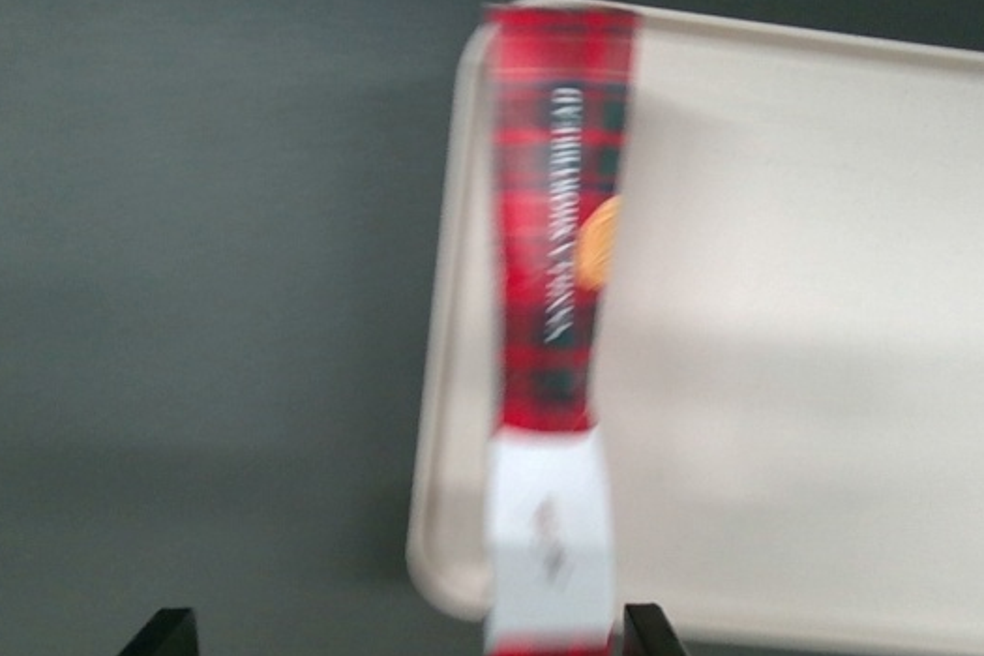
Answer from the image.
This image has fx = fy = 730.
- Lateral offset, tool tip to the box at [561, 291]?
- 5 centimeters to the right
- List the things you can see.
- A red tartan and white package, a pale tray, a dark grey surface and two dark gripper tips.
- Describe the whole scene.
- A long, narrow package with a red tartan pattern and a white section lies across the left end of a pale tray with rounded corners. The tray sits on a plain dark grey surface, and the dark tips of a gripper show at the bottom edge. The picture is somewhat blurred.
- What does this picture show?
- It shows a blurry view from above of a red tartan shortbread package over a pale tray on a dark grey surface, with gripper tips at the bottom edge.
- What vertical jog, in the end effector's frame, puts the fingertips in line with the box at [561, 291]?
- 7 centimeters up
